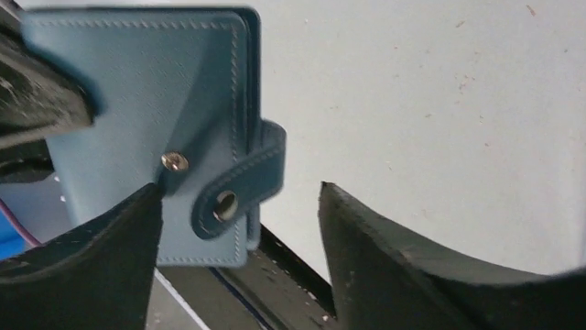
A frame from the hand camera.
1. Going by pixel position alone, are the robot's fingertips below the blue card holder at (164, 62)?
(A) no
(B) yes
(B) yes
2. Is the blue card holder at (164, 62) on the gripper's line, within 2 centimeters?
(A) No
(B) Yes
(A) No
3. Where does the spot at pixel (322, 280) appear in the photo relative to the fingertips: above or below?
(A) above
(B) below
(B) below
